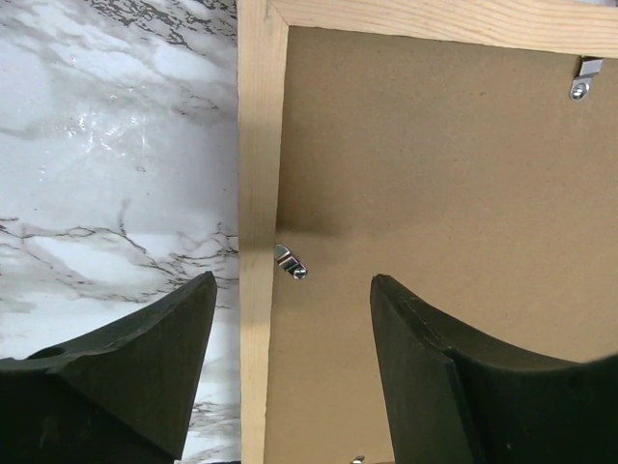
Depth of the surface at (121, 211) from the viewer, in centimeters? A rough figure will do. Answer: Its depth is about 16 cm.
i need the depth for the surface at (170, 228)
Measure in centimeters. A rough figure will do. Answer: Roughly 17 cm.
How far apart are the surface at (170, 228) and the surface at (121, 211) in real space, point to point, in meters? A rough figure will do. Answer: roughly 0.02 m
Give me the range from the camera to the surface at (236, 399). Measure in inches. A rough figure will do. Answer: Somewhere near 10 in.
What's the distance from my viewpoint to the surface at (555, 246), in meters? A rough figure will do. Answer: About 0.21 m.
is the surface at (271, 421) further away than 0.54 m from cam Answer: Nope
